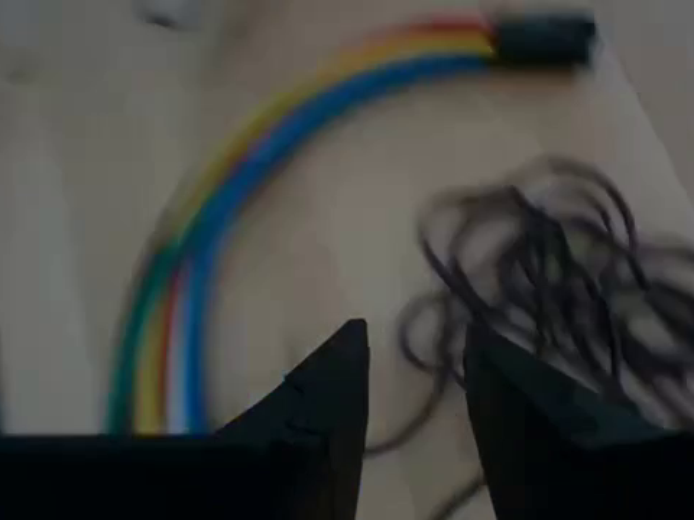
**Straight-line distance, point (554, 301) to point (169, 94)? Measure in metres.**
0.161

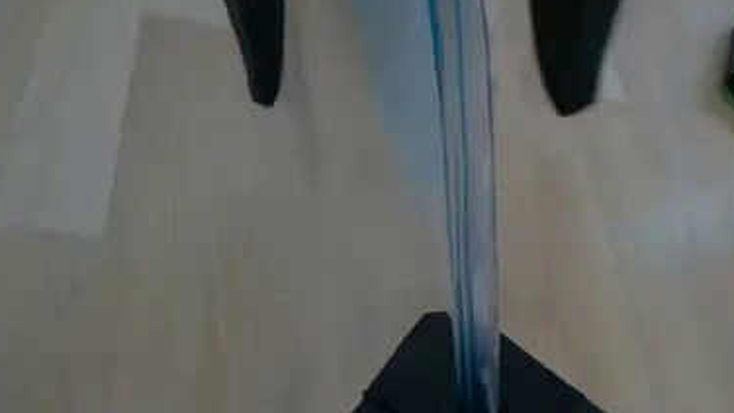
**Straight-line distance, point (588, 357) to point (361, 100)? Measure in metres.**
0.179

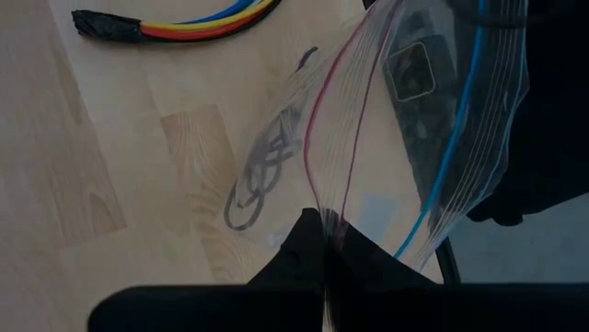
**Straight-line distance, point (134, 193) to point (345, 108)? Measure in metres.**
0.182

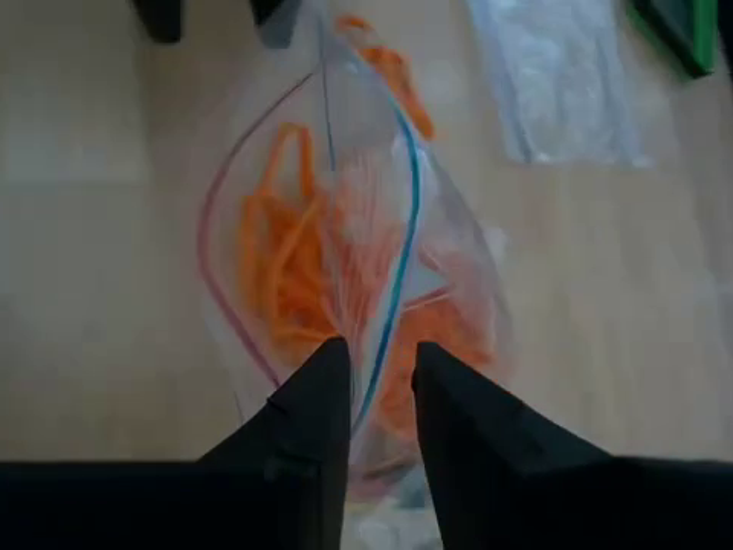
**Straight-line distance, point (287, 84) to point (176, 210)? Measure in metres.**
0.077

